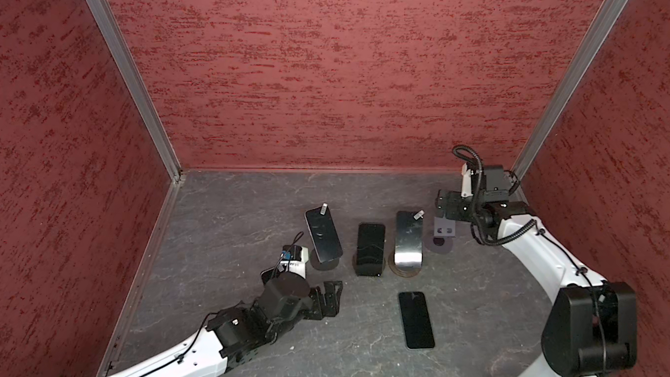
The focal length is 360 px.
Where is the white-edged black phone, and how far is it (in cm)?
(419, 334), 87.3 cm
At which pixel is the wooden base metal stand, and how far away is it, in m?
(406, 269), 0.986 m
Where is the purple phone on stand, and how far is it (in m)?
(322, 229), 0.962 m
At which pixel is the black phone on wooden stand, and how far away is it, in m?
(370, 243), 0.944 m
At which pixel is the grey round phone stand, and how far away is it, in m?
(315, 261), 0.953 m
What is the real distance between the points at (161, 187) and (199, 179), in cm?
12.3
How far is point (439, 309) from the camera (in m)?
0.927
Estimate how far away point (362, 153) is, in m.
1.206
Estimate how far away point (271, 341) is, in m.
0.575
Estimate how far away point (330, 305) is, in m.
0.688
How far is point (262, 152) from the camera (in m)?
1.208
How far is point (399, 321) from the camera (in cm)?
90.7
